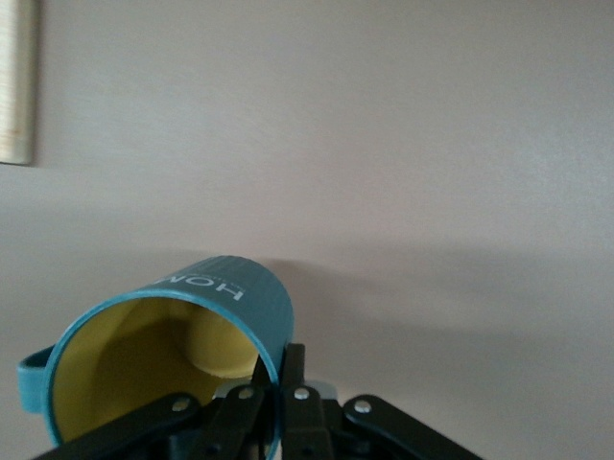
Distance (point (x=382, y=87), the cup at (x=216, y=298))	7.7 inches
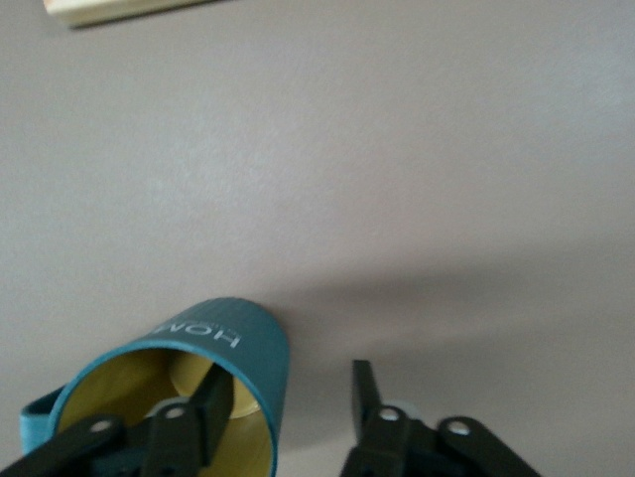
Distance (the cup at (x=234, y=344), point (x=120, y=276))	4.5 inches
